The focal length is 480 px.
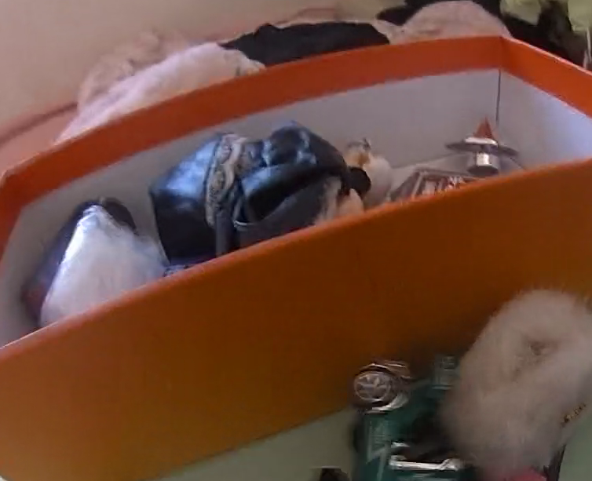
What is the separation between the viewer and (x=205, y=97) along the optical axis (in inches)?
7.75

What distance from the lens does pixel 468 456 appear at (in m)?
0.098

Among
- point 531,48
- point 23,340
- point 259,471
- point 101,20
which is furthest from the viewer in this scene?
point 101,20

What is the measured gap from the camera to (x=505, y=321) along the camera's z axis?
0.372 ft

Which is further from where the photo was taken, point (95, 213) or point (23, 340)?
point (95, 213)

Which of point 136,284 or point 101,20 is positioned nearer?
point 136,284

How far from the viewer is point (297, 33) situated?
0.784 meters

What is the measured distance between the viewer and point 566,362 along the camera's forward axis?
0.100 meters

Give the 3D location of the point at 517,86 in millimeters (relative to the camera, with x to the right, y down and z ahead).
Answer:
(96, -76, 203)

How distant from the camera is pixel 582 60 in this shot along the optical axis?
865 millimetres

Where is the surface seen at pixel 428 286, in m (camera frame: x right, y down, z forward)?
(0.032, 0.011, 0.117)

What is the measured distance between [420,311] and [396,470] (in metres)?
0.043

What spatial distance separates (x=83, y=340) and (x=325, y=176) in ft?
0.268

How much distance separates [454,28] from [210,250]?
84.4 centimetres

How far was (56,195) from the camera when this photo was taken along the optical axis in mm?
194

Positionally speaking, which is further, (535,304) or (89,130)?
(89,130)

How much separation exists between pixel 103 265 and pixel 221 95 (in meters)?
0.094

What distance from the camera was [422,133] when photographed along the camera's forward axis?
22.0 cm

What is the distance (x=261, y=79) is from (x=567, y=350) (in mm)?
156

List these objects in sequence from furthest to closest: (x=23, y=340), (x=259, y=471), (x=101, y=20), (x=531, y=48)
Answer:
1. (x=101, y=20)
2. (x=531, y=48)
3. (x=259, y=471)
4. (x=23, y=340)

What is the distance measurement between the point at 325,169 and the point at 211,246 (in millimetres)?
43

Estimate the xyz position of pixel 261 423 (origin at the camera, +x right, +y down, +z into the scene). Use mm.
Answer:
(-11, 52, 133)

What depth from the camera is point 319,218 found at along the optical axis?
13.8 cm
